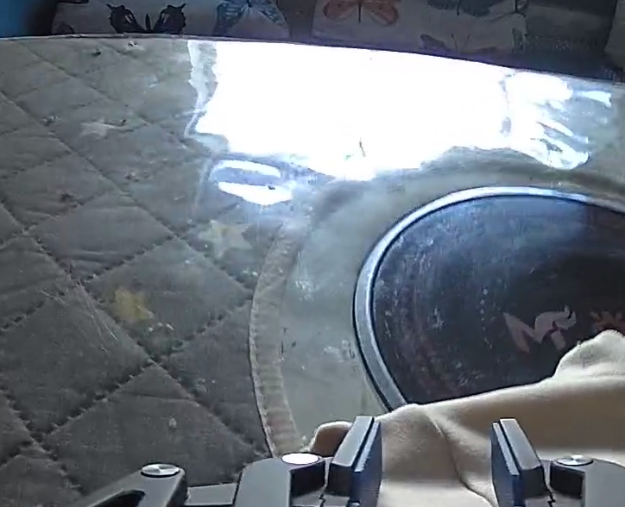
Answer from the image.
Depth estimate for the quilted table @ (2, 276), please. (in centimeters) I'd say 26cm.
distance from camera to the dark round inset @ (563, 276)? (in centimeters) Estimated at 29cm.
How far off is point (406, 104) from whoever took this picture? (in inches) 17in, roughly.
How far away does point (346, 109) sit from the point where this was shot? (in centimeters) About 42cm from the camera.
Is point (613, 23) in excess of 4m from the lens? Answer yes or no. no
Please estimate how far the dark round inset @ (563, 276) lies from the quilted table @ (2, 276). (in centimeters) About 26cm apart.
